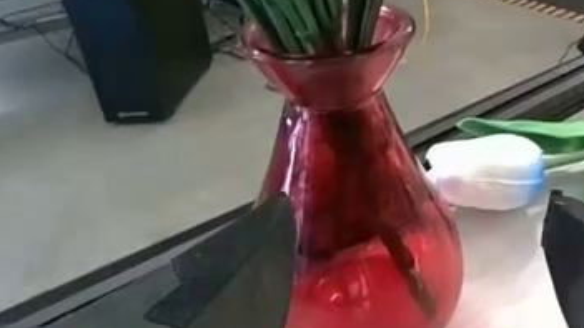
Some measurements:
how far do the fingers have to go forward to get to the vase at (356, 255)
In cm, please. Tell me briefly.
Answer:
To be level with the vase at (356, 255), the gripper must still advance 2.6 cm.
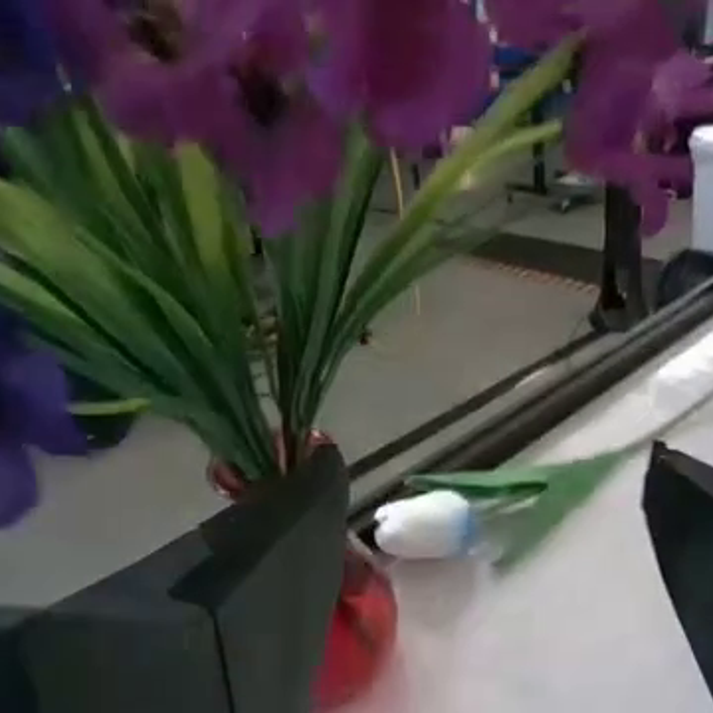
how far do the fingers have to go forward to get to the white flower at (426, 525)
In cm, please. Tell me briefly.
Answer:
To be level with the white flower at (426, 525), the gripper must still advance 15.9 cm.
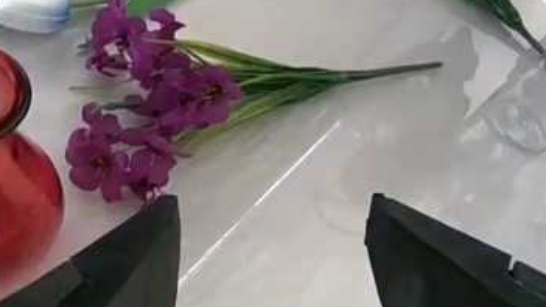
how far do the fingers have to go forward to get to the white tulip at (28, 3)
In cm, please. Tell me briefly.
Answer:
To be level with the white tulip at (28, 3), the gripper must still advance 19.7 cm.
